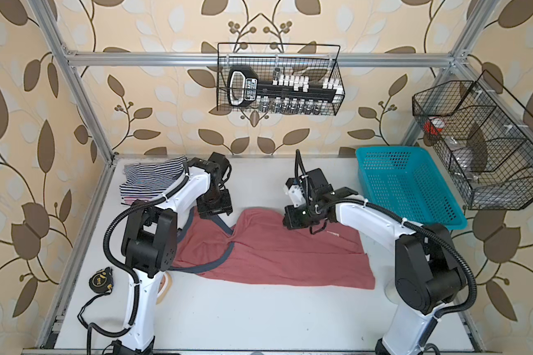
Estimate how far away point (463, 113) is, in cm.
87.0
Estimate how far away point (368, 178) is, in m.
1.170
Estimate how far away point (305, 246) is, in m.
0.975
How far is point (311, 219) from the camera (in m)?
0.799
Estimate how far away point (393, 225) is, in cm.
55.1
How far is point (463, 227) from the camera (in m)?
0.908
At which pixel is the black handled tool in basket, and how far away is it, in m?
(243, 86), 0.847 m
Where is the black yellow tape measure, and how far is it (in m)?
(102, 281), 0.875 m
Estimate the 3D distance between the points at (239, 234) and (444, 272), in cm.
59.2
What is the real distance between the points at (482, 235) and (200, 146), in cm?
96.6
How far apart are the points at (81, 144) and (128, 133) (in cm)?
18.0
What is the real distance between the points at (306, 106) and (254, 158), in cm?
39.9
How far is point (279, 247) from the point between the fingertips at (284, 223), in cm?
8.4
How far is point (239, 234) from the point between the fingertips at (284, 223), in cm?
15.3
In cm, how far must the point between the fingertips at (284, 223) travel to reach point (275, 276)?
16.3
